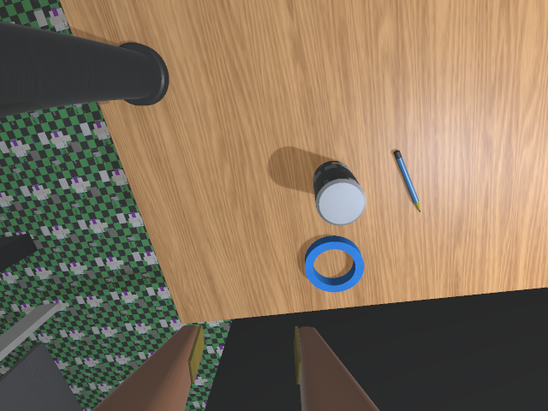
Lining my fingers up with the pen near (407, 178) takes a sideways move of 8.9 inches right.
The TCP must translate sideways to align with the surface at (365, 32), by 5.5 inches right.
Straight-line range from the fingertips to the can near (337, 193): 11.1 inches.
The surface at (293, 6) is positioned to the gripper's right.
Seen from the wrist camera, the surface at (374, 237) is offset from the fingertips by 7.5 inches right.
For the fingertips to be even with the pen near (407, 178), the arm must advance 14.3 inches.
